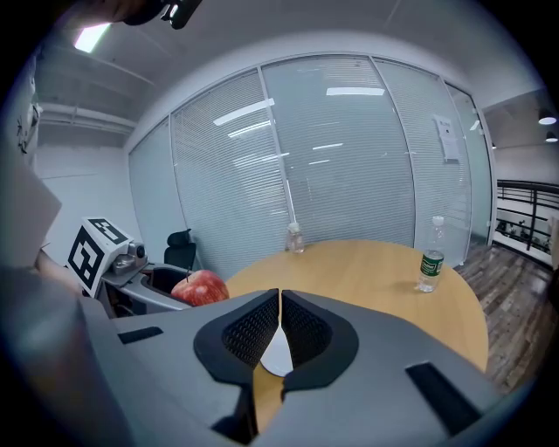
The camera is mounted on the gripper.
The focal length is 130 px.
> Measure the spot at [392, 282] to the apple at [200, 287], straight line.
0.527 m.
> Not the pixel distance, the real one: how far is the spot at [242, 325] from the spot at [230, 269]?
1.269 m.
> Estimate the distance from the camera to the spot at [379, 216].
0.865 m.
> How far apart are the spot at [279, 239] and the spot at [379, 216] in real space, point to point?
0.798 m.
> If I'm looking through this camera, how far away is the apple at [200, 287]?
0.130 m.
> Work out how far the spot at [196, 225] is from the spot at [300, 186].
1.014 m.
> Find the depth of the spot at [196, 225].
1.140 m.
